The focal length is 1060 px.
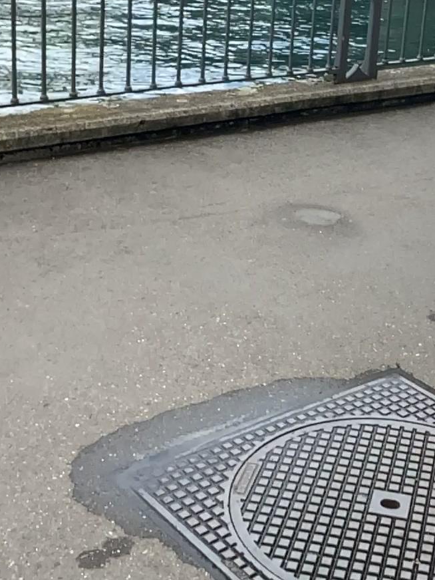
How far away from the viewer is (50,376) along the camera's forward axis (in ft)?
8.75

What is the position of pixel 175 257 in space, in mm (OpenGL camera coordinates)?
(-130, 104, -3358)

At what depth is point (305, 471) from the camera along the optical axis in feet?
7.66

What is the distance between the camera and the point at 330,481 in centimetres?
230

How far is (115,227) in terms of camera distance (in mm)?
3555

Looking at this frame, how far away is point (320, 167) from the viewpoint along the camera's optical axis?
4.23m

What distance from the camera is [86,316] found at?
117 inches

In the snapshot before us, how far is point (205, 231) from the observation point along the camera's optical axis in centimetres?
355

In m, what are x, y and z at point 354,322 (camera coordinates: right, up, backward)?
(0.39, -0.09, -3.01)

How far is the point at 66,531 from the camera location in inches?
84.3

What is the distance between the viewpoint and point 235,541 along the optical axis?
83.4 inches
